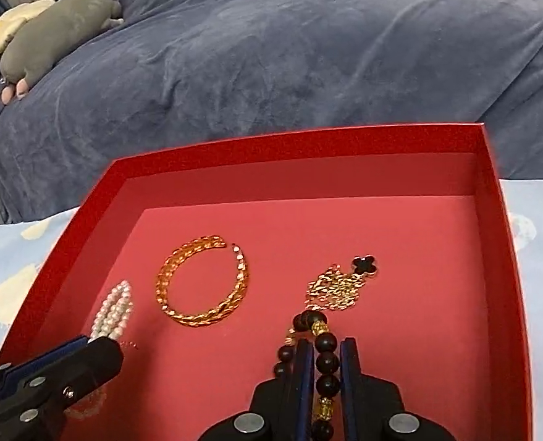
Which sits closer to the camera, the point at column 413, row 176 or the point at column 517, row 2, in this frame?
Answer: The point at column 413, row 176 is closer.
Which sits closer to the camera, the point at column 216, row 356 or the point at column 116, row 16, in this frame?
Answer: The point at column 216, row 356 is closer.
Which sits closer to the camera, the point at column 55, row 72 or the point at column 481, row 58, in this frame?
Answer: The point at column 481, row 58 is closer.
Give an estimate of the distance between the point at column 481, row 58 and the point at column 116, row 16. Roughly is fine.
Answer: ~109 cm
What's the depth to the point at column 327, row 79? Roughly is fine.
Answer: It's about 59 cm away.
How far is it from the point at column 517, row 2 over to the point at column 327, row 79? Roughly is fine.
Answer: I get 36 cm.
